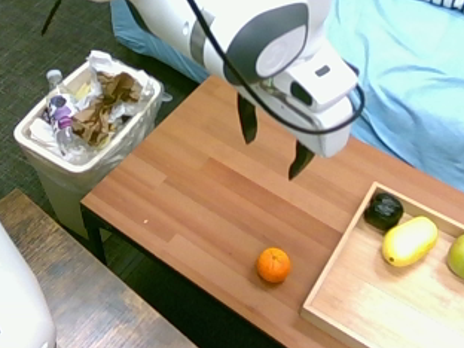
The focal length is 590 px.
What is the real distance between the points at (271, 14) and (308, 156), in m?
0.273
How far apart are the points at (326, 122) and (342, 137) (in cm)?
4.5
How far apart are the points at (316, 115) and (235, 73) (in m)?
0.141
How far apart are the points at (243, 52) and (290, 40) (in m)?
0.057
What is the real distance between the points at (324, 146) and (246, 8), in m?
0.216
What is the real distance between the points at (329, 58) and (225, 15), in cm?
17.3
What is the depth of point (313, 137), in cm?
70.5
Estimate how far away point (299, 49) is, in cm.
61.2
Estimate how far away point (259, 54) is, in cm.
56.6
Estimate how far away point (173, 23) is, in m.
0.608
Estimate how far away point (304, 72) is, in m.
0.664
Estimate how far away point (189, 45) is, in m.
0.602
